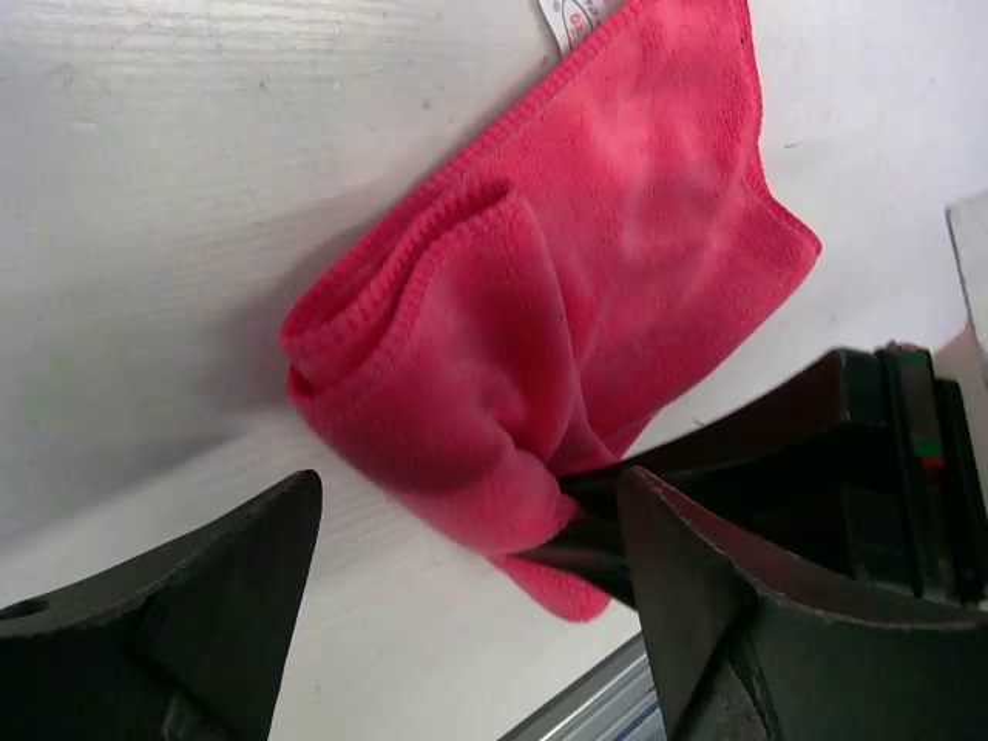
How far forward is the pink towel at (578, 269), measured from the fingertips along where the gripper points?
[A] 4.1 centimeters
[B] 14.9 centimeters
[C] 7.8 centimeters

[C] 7.8 centimeters

side-to-side offset of the pink towel from fingertips
[A] right: 3.3 centimeters
[B] left: 3.3 centimeters

[A] right: 3.3 centimeters

